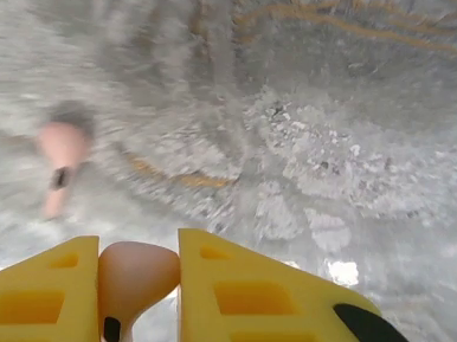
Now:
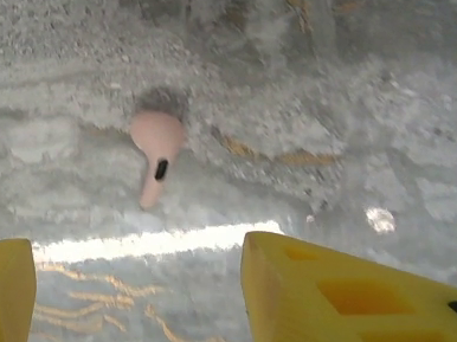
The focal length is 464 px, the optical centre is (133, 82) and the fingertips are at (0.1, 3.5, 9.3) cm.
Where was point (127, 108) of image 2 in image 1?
[39, 118]
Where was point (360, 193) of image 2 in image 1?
[252, 218]
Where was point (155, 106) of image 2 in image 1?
[64, 118]
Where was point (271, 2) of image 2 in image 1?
[177, 30]
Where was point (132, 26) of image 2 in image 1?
[49, 42]
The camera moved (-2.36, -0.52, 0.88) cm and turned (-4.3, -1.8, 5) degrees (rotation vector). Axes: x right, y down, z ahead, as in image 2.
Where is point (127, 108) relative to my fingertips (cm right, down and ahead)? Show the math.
Same point in image 1: (39, 118)
Lens distortion: small
With the camera's turn undone = (39, 118) rotated by (4.3, 1.8, -5) degrees = (56, 90)
Shift in x = 56 - 127 = -71 px
Pixels from centre = 56 - 133 = -77 px
Depth = (focal length * move right - pixels from centre * move ahead) / shift = (464 * (-2.36) - (-77) * 0.88) / (-71) = (-1095.04 - (-67.76)) / (-71) = -1027.28 / (-71) = 14.5 cm
Right of the camera = (x - centre x) * depth / focal length = (127 - 133) * 14.5 / 464 = -0.2 cm
Down from the camera = (y - centre y) * depth / focal length = (108 - 82) * 14.5 / 464 = 0.8 cm
Offset = (right, down, depth) - fingertips = (-0.2, 0.8, 14.5) - (0.1, 3.5, 9.3) = (-0.3, -2.7, 5.2) cm
Between the fingers? no
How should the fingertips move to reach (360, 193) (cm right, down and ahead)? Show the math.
Same point in image 1: (252, 218)
Lens distortion: small
With the camera's turn undone = (252, 218) rotated by (4.3, 1.8, -5) degrees = (275, 171)
Shift in x = 275 - 360 = -85 px
Pixels from centre = 275 - 133 = 142 px
Depth = (focal length * move right - pixels from centre * move ahead) / shift = (464 * (-2.36) - 142 * 0.88) / (-85) = (-1095.04 - 124.96) / (-85) = -1220 / (-85) = 14.4 cm
Right of the camera = (x - centre x) * depth / focal length = (360 - 133) * 14.4 / 464 = 7.0 cm
Down from the camera = (y - centre y) * depth / focal length = (193 - 82) * 14.4 / 464 = 3.4 cm
Offset = (right, down, depth) - fingertips = (7.0, 3.4, 14.4) - (0.1, 3.5, 9.3) = (6.9, -0.1, 5.1) cm
Between the fingers? no
